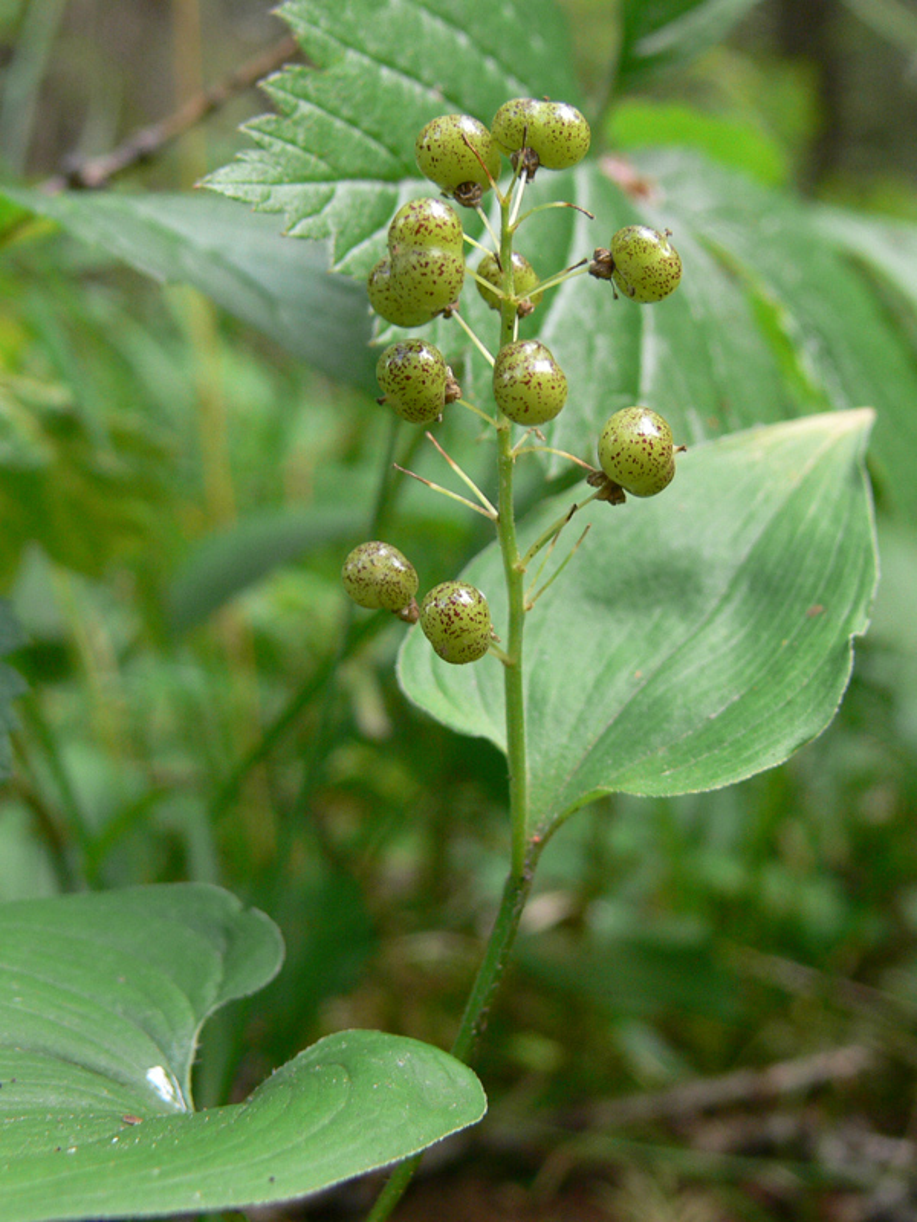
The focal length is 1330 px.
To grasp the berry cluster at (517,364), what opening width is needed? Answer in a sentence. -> It measures about 2 centimeters.
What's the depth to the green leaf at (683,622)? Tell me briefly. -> Depth: 10 centimeters.
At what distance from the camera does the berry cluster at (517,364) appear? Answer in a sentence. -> The camera is 8 centimeters from the berry cluster at (517,364).
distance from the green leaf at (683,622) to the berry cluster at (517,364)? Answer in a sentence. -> They're about 3 centimeters apart.
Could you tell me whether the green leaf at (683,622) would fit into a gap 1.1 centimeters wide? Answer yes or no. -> No.
